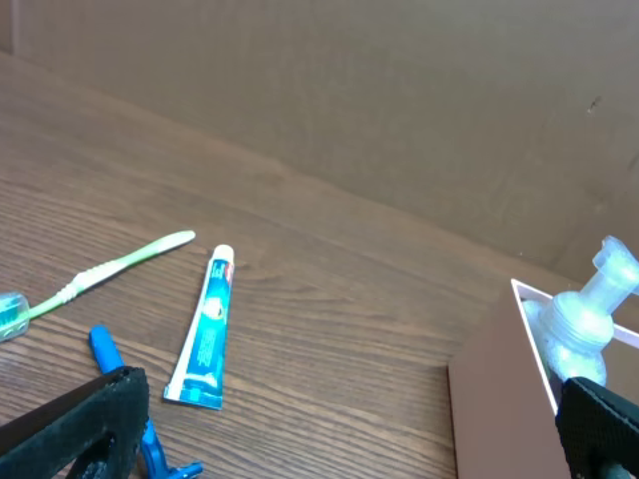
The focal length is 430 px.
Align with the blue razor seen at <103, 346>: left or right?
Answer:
Left
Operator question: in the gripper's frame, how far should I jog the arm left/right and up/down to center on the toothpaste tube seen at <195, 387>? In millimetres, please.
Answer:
Left by 93 mm / down by 122 mm
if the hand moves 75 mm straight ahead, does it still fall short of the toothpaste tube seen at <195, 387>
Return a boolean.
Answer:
True
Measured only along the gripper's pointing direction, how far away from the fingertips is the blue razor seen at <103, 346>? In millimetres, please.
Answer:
129 mm
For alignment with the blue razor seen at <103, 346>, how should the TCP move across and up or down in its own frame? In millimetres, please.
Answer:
Left by 146 mm / down by 95 mm
